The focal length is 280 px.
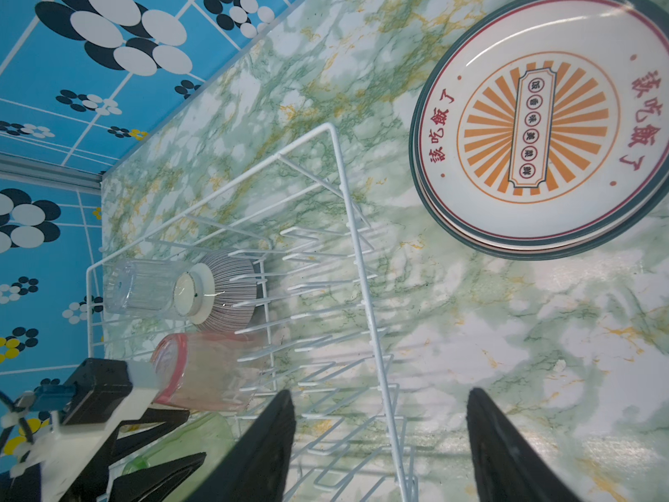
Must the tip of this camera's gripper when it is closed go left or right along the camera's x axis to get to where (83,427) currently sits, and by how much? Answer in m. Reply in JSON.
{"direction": "left", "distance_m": 0.186}

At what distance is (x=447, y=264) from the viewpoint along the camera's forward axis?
260 millimetres

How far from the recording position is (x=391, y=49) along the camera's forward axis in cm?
30.9

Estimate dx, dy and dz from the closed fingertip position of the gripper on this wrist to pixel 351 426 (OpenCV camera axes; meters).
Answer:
(0.008, 0.138, 0.226)

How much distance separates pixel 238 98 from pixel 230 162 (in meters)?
0.097

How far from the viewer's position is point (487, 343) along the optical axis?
23.5 centimetres

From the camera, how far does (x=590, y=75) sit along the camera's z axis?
173mm

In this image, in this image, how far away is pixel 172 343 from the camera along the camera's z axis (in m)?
0.324

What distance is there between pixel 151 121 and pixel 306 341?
593mm

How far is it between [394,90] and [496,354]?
0.276 metres

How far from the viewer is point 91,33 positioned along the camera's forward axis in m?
0.486

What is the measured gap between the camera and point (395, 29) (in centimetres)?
30.7

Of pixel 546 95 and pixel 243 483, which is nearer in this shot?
pixel 243 483

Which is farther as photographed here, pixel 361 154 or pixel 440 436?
pixel 361 154

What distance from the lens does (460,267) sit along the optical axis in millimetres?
253

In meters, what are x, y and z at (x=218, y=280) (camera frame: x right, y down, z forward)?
(-0.136, 0.034, 0.369)

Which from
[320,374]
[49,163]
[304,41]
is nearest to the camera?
[320,374]

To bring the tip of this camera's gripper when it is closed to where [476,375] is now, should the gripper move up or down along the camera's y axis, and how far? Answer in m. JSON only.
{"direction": "down", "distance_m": 0.059}

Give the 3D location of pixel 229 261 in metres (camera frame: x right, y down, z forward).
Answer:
(-0.129, 0.012, 0.384)

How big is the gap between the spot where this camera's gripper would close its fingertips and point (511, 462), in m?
0.044

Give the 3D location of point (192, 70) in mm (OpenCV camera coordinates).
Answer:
(-252, -310, 551)

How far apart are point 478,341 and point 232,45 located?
0.577 metres

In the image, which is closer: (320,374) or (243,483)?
(243,483)

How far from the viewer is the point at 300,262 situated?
0.380 m

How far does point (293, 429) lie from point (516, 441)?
0.070 meters

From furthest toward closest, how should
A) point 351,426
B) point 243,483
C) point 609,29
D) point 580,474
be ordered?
1. point 351,426
2. point 580,474
3. point 609,29
4. point 243,483

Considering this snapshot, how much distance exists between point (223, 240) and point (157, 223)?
0.214 meters
